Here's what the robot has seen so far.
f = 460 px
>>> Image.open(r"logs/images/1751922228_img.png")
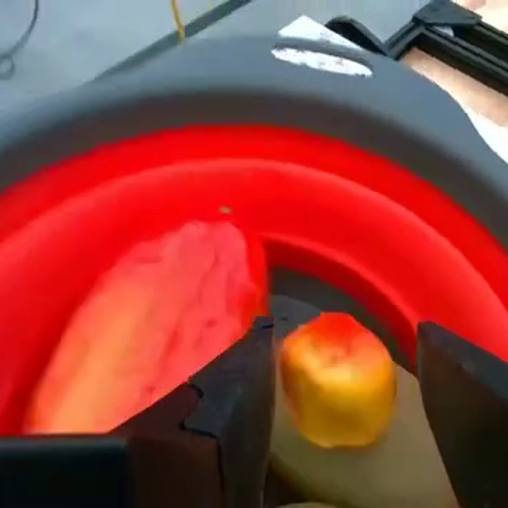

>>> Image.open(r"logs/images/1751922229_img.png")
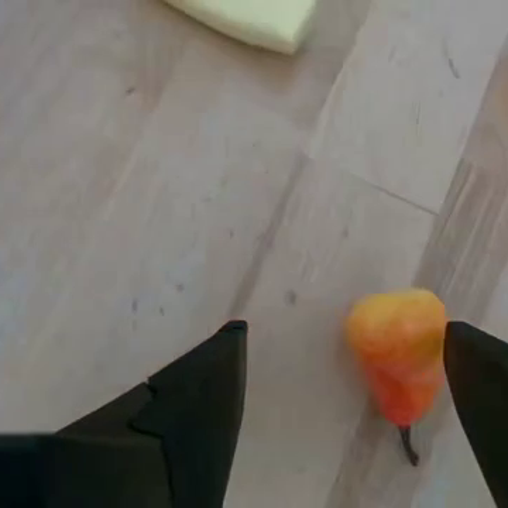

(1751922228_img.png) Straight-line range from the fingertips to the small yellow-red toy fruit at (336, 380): 13 millimetres.
